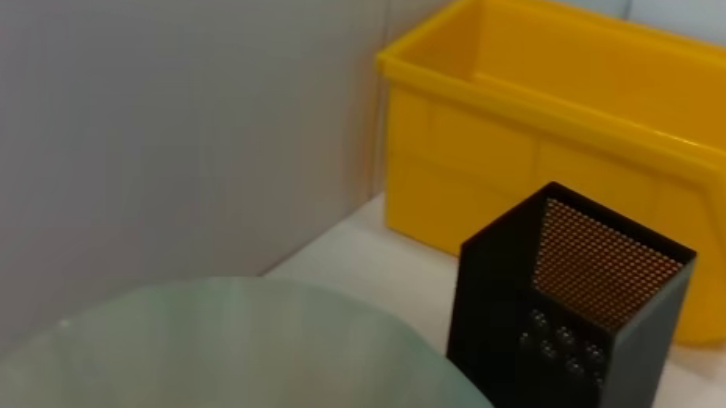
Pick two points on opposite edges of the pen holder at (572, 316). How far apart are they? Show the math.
True size ≈ 9.7 cm
Edge pixels: (454, 306), (662, 368)
Size in pixels = √((662 − 454)² + (368 − 306)²) = 217 px
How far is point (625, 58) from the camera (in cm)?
57.3
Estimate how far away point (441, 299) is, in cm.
52.3
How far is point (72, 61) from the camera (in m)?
0.36
